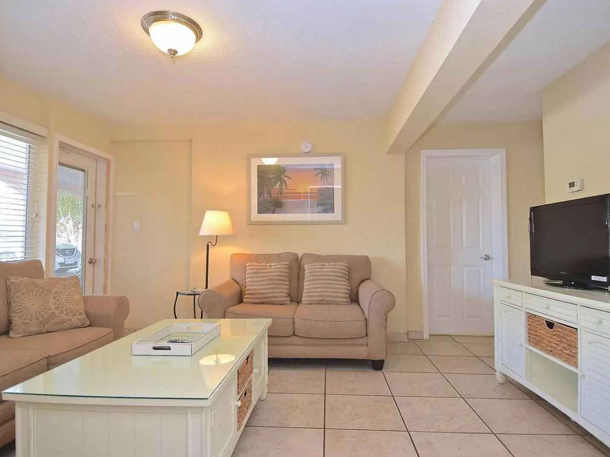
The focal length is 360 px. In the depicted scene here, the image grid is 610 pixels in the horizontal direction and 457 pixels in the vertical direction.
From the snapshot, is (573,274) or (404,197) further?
(404,197)

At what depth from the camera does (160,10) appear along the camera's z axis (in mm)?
1971

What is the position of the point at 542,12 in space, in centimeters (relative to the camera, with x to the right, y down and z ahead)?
(130, -119, 202)

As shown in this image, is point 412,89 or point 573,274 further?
point 412,89

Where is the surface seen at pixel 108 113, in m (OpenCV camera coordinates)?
(-1.95, -1.14, 3.58)

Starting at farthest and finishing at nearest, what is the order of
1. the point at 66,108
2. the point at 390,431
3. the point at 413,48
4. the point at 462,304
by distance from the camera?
the point at 462,304, the point at 66,108, the point at 413,48, the point at 390,431

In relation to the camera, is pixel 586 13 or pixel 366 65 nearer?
pixel 586 13

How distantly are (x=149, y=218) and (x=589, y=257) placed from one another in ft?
12.6

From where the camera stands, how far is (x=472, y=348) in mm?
3446

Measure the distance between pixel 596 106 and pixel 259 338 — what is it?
104 inches

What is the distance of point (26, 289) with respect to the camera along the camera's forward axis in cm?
229

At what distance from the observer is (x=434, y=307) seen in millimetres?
3969

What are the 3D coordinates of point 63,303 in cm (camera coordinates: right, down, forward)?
(-159, 49, 237)

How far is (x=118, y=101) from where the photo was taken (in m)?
3.27

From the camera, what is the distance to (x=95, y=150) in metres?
3.72

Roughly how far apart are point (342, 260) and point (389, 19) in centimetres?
211

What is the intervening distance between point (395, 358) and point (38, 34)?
3476 mm

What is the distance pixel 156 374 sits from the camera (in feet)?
4.75

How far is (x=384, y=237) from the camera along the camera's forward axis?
3746 millimetres

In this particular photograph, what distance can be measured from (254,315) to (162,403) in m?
1.72

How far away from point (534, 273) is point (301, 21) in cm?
229

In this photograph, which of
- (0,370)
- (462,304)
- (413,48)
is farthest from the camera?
(462,304)

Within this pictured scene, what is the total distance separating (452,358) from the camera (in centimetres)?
316
